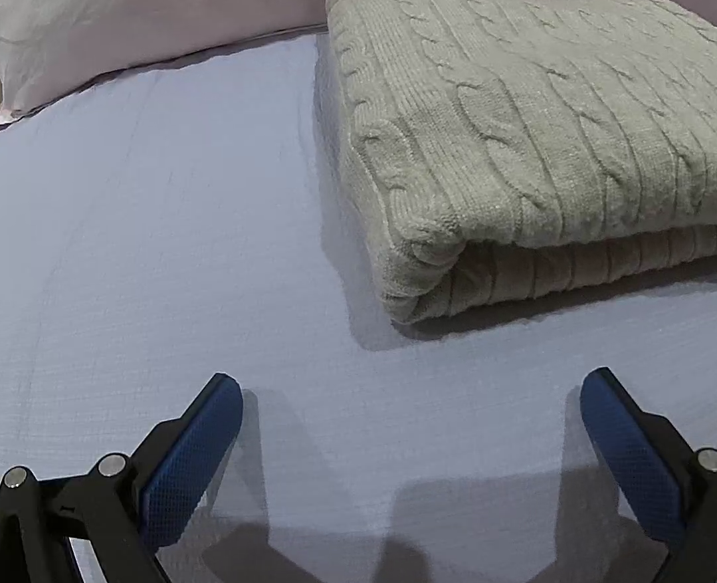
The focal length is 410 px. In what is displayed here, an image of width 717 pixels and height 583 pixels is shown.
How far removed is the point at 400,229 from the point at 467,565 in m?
0.093

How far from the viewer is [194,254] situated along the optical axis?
155 mm

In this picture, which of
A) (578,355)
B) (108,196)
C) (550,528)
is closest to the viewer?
(550,528)

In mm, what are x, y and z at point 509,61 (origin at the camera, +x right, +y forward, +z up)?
(50, 117, 78)

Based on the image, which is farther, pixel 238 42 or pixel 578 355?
pixel 238 42

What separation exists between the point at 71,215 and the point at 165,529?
176mm

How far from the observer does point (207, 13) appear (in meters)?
0.232

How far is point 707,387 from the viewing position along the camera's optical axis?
0.108 meters

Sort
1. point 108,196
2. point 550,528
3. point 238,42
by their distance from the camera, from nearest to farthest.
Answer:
point 550,528 < point 108,196 < point 238,42

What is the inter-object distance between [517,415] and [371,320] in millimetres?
56

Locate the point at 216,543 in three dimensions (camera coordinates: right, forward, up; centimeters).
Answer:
(-4.5, 10.1, -7.5)

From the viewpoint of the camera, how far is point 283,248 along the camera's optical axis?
153mm

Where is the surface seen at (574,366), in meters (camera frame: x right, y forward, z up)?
(0.070, 0.121, -0.026)

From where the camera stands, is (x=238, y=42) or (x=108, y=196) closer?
(x=108, y=196)

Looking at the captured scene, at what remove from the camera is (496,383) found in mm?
121

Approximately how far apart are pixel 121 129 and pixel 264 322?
0.576ft

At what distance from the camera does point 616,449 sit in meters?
0.085

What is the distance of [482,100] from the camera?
4.20 inches

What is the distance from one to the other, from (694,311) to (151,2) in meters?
0.372

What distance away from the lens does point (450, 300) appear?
0.401 ft

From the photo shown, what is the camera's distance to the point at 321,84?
0.211 m

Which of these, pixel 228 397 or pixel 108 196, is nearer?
pixel 228 397

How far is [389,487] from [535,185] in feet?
0.302
